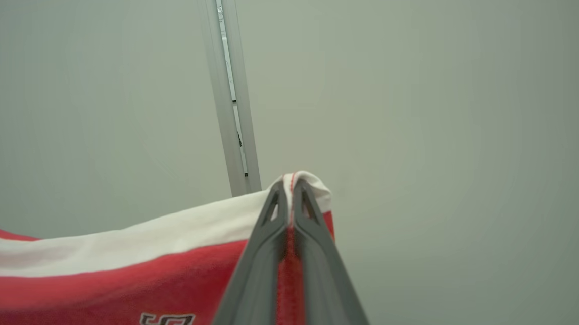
**Quick one: depth of point column 545, row 5, in inches? Answer in JSON.**
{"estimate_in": 15.6}

**Check whether the distance from the camera to point column 320, row 79 is below 40 in. Answer in JSON.**
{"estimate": true}

**Depth-wise, which is further back, point column 174, row 167 or point column 295, row 38? Answer in JSON.**
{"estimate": "point column 174, row 167"}

**Point column 543, row 96 — depth, in inches? Answer in JSON.**
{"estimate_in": 16.6}

**Looking at this photo, what's the depth of point column 345, row 135, in inches? Answer in JSON.**
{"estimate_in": 19.2}

